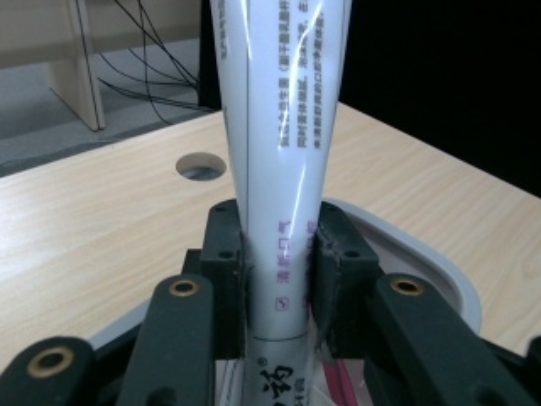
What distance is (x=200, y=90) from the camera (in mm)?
1777

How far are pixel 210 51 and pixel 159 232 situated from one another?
1528 millimetres

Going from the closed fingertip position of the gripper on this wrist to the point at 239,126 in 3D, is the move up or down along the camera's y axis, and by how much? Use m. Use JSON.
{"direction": "up", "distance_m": 0.023}

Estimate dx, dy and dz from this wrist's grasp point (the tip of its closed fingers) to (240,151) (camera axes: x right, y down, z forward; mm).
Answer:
(-8, -18, -31)

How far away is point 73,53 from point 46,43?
106 mm

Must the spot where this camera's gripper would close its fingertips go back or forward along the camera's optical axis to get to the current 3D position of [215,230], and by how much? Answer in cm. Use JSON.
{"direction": "back", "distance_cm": 2.9}

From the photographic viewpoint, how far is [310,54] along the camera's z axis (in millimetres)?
77

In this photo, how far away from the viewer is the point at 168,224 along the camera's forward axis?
0.29m

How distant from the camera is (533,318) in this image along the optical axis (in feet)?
0.89

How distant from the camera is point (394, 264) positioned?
14.9 cm

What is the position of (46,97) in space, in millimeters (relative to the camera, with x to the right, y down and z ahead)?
(-1196, -565, 1852)

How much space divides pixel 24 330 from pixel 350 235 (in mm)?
218

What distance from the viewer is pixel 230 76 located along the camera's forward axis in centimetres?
7.9

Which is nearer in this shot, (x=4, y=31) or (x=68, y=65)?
(x=4, y=31)

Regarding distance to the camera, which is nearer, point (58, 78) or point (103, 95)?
point (58, 78)

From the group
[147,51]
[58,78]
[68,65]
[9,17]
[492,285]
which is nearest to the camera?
[492,285]

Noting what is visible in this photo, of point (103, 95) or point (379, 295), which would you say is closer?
point (379, 295)

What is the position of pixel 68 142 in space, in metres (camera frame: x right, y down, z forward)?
(-0.903, -0.268, 1.561)

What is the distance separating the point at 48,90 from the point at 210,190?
2051 mm

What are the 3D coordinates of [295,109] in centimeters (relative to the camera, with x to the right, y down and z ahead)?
(0.5, -2.0, 7.9)

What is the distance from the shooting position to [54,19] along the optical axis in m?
1.30

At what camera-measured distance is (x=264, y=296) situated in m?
0.09

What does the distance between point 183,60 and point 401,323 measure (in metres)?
2.03

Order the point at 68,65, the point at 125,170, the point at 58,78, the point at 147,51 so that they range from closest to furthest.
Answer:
the point at 125,170 → the point at 68,65 → the point at 58,78 → the point at 147,51

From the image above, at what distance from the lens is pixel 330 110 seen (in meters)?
0.08

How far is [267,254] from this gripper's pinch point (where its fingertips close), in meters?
0.03

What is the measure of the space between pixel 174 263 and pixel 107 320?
0.06m
